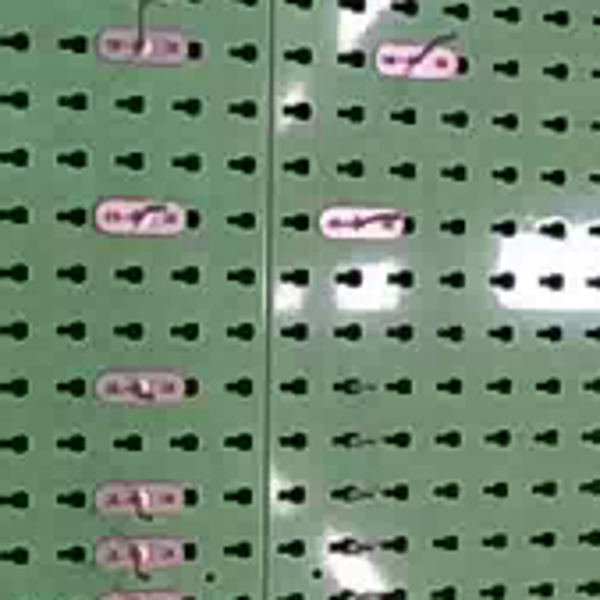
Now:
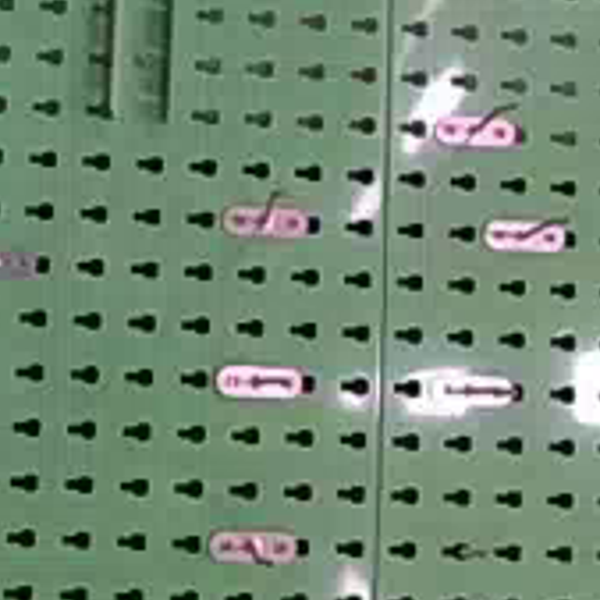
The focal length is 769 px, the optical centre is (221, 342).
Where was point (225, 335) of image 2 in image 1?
[103, 169]
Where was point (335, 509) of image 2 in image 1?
[224, 347]
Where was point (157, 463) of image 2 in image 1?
[36, 304]
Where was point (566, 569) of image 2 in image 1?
[459, 402]
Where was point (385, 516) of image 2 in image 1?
[276, 353]
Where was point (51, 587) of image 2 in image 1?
out of view
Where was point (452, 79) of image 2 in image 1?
out of view
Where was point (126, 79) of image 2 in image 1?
out of view
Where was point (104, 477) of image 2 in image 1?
out of view
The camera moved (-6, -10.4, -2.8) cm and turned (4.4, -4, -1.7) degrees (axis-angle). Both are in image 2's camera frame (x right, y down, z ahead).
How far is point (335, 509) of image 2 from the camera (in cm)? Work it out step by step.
In image 1: (224, 347)
Lens distortion: small
Corrected for the turn = (224, 347) rotated by (-4.4, 4, 1.7) degrees = (277, 407)
Shift in y = 407 − 509 = -102 px
Pixels from centre = 407 − 342 = 65 px
Depth = (focal length × move down − pixels from centre × move ahead) / shift = (769 × (-10.4) − 65 × (-2.8)) / (-102) = (-7997.6 − (-182)) / (-102) = -7815.6 / (-102) = 76.6 cm
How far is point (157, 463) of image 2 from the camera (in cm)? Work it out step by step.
In image 1: (36, 304)
Lens distortion: small
Corrected for the turn = (36, 304) rotated by (-4.4, 4, 1.7) degrees = (92, 359)
Shift in y = 359 − 463 = -104 px
Pixels from centre = 359 − 342 = 17 px
Depth = (focal length × move down − pixels from centre × move ahead) / shift = (769 × (-10.4) − 17 × (-2.8)) / (-104) = (-7997.6 − (-47.6)) / (-104) = -7950 / (-104) = 76.4 cm
